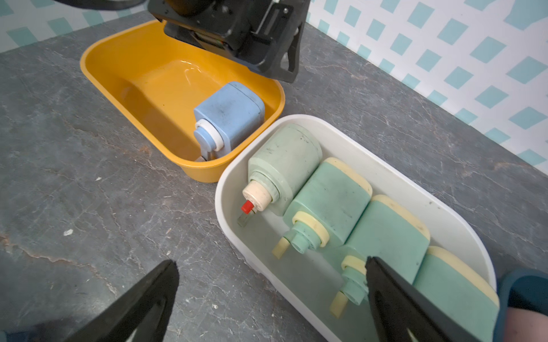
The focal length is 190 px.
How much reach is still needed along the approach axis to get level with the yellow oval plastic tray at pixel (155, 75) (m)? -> 0.281 meters.
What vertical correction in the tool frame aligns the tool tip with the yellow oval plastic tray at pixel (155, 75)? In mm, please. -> Move 71 millimeters up.
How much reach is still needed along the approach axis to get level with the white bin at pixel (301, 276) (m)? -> 0.073 meters.
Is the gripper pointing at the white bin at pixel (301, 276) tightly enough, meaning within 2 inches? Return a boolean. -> False
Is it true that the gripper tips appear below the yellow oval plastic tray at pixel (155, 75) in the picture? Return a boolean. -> True.
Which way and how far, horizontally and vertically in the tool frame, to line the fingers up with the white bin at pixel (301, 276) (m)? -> It's 0.033 meters right and 0.103 meters down.
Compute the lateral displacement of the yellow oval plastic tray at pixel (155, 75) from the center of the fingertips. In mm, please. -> 193 millimeters left, approximately.
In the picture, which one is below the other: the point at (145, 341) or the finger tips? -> The point at (145, 341) appears below the finger tips in the picture.
